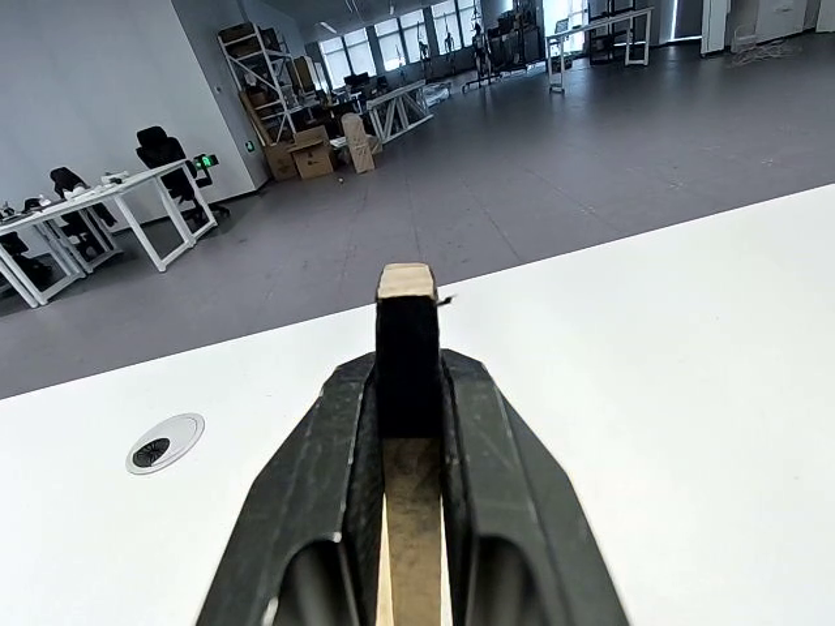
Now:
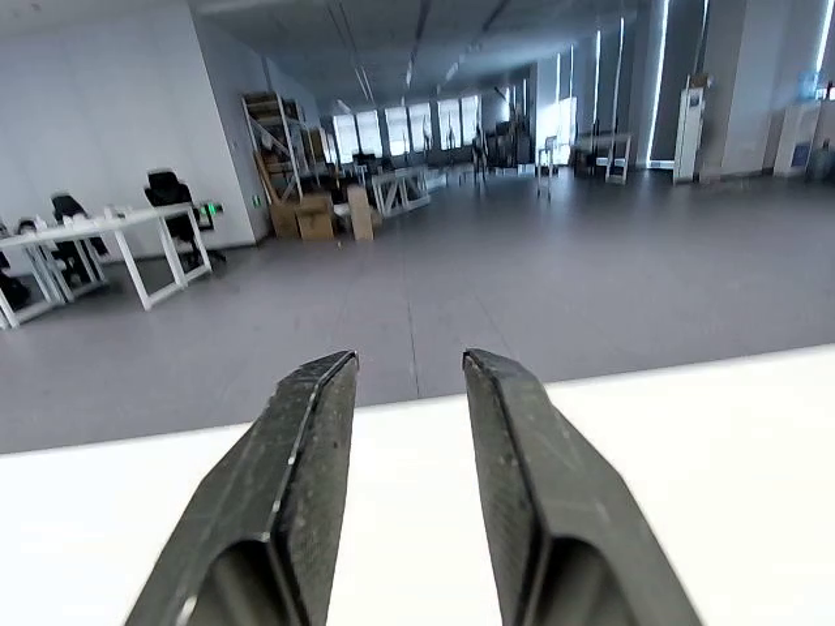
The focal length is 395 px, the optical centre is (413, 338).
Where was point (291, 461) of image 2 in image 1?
on the gripper
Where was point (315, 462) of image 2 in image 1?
on the gripper
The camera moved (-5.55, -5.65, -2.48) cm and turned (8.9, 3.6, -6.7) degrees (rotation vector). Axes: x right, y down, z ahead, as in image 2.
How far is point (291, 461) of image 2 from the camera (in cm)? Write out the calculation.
In image 1: it moves with the camera, so can't triangulate
Depth ≈ 6.0 cm
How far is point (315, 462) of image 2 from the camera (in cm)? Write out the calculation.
In image 1: it moves with the camera, so can't triangulate
Depth ≈ 6.4 cm
